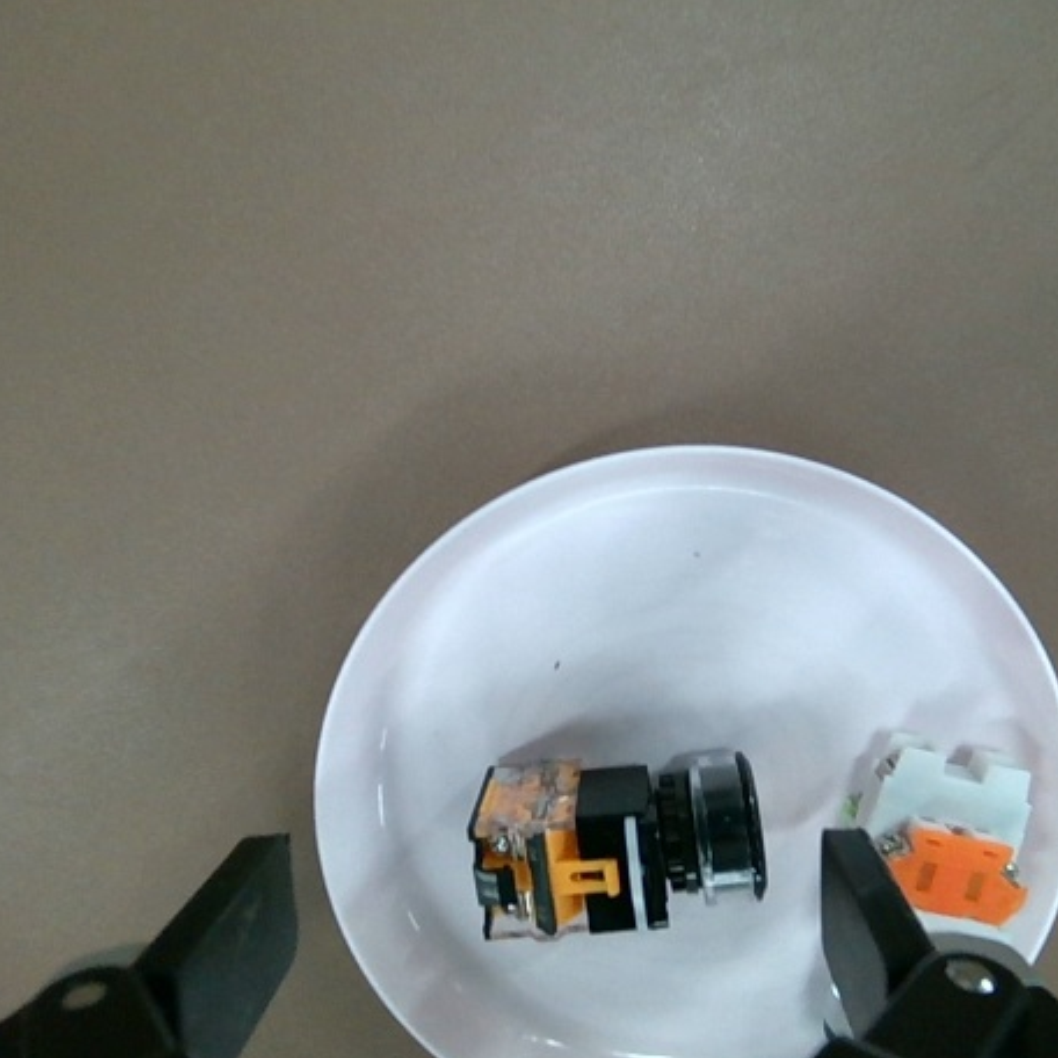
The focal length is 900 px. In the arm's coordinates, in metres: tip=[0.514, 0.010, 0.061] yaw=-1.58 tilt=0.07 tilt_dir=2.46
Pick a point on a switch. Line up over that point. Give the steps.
Switch: pixel (611, 852)
Going straight down, the gripper lands at: (581, 710)
Gap right in the image ≈ 0.008 m
Gap up in the image ≈ -0.021 m
Image right, in the arm's axes = (cos(yaw), sin(yaw)) = (cos(-1.58), sin(-1.58)) = (-0.009, -1.000)
Image up, in the arm's axes = (-sin(yaw), cos(yaw)) = (1.000, -0.009)
Move = gap right · image right + gap up · image up = 0.008 · (-0.009, -1.000) + (-0.021) · (1.000, -0.009) = (-0.021, -0.008) m
Goal = tip + move = (0.514, 0.010) + (-0.021, -0.008) = (0.493, 0.002) m
Length of the move = √((-0.021)² + (-0.008)²) = 0.022 m
Lined up before the move (within 0.02 m)? 0.022 ≥ 0.02, so no
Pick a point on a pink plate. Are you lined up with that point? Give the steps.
Pink plate: pixel (469, 588)
Going straight down, the gripper lands at: (581, 710)
Gap right in the image ≈ -0.026 m
Gap up in the image ≈ 0.034 m
Image right, in the arm's axes = (cos(yaw), sin(yaw)) = (cos(-1.58), sin(-1.58)) = (-0.009, -1.000)
Image up, in the arm's axes = (-sin(yaw), cos(yaw)) = (1.000, -0.009)
Move = gap right · image right + gap up · image up = -0.026 · (-0.009, -1.000) + 0.034 · (1.000, -0.009) = (0.034, 0.026) m
Goal = tip + move = (0.514, 0.010) + (0.034, 0.026) = (0.548, 0.036) m
Length of the move = √(0.034² + 0.026²) = 0.043 m
Lined up (within 0.02 m)? 0.043 ≥ 0.02, so no
